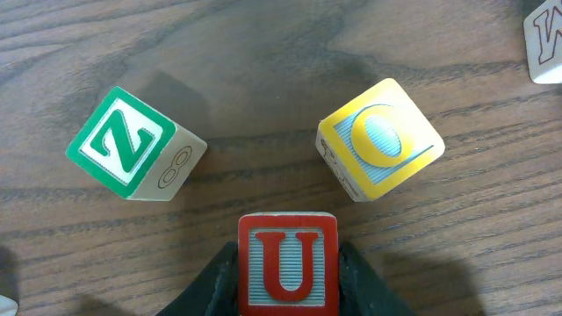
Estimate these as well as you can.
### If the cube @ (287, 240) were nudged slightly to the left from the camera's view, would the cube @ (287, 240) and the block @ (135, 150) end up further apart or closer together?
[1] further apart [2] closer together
[2] closer together

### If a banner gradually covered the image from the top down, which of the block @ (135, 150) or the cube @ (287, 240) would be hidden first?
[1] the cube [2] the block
[2] the block

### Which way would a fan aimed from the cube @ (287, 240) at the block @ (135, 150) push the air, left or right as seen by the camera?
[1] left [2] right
[1] left

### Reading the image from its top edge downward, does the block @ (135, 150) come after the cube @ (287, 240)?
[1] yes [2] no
[2] no

